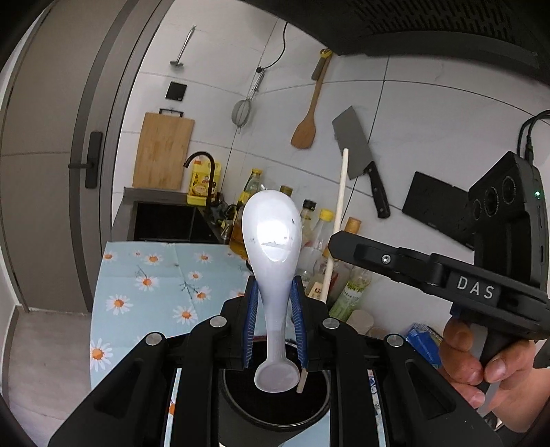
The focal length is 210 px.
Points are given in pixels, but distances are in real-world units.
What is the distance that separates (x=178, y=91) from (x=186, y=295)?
0.915m

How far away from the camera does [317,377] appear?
169mm

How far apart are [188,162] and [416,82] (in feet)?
2.724

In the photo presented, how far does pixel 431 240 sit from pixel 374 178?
0.176 metres

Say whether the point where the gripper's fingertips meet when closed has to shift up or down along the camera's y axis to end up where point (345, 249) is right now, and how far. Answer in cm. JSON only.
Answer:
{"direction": "up", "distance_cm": 2.2}

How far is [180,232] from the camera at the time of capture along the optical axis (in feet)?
3.307

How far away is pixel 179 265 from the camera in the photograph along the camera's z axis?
52.7 centimetres

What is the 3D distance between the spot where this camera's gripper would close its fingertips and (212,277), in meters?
0.441

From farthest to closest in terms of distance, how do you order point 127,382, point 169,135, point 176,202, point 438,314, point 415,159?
point 176,202, point 169,135, point 415,159, point 438,314, point 127,382

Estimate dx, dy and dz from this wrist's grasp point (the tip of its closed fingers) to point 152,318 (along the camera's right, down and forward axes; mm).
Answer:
(-239, 137, 203)

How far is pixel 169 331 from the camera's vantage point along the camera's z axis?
32.2cm

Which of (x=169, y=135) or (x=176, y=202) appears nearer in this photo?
(x=169, y=135)

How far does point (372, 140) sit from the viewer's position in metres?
0.425

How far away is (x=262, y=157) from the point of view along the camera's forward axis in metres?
0.800

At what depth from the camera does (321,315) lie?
8.7cm

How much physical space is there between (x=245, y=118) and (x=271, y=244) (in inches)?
36.34

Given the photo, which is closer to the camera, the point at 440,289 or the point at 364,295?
the point at 440,289

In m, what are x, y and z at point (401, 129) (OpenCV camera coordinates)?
(0.269, -0.217, 0.361)

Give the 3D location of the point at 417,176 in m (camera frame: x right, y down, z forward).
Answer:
(0.275, -0.105, 0.339)

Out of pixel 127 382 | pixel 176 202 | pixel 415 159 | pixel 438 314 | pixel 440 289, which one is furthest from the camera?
pixel 176 202

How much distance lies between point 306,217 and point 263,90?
0.703 m

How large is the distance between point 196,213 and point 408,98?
97.9 centimetres

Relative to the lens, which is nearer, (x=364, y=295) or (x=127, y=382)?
(x=127, y=382)

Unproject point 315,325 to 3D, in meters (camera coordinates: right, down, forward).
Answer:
(0.016, 0.039, 0.080)

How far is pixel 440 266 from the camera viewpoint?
7.3 cm

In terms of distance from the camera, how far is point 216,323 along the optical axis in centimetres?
7.7

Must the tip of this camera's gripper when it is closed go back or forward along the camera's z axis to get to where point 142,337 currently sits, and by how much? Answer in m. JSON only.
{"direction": "forward", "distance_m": 0.153}
